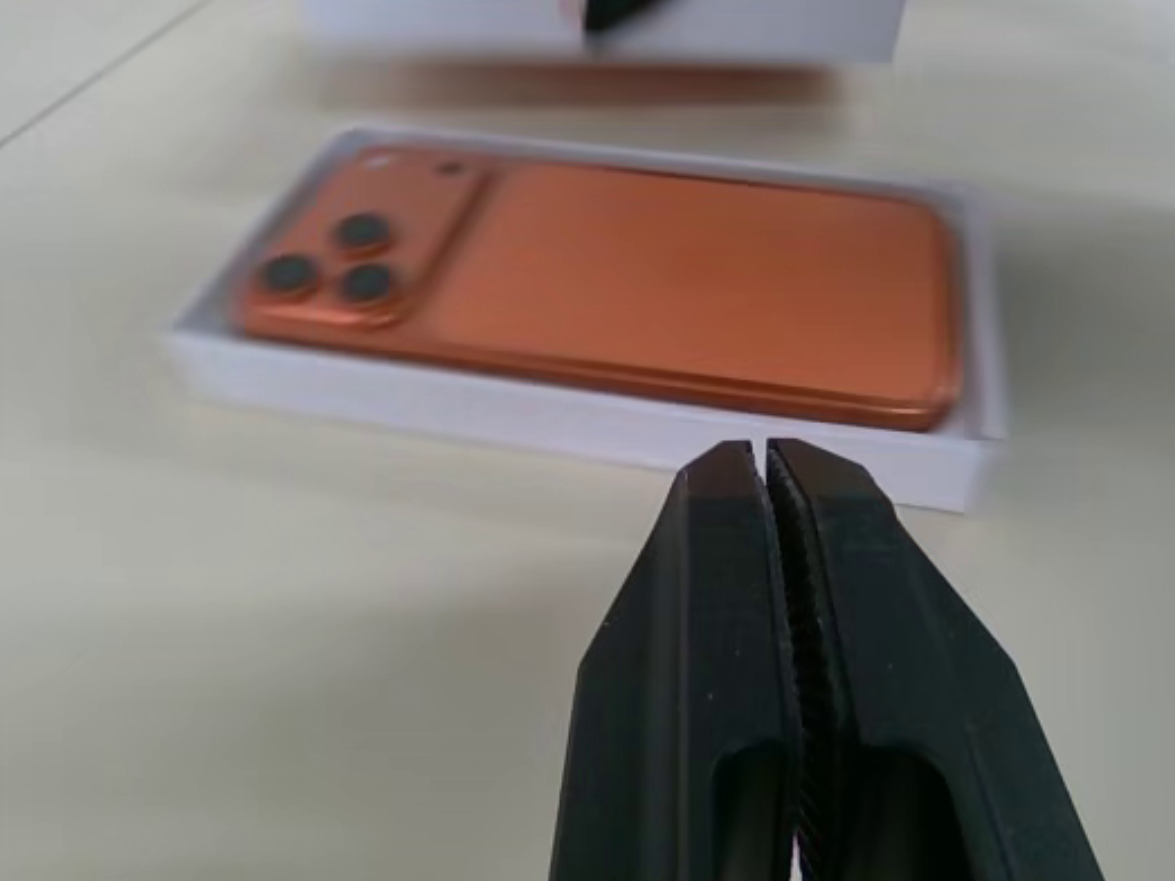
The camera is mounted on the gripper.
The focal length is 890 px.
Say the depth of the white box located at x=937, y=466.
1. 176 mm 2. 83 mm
1
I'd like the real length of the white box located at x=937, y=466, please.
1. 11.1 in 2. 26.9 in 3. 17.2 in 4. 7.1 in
4
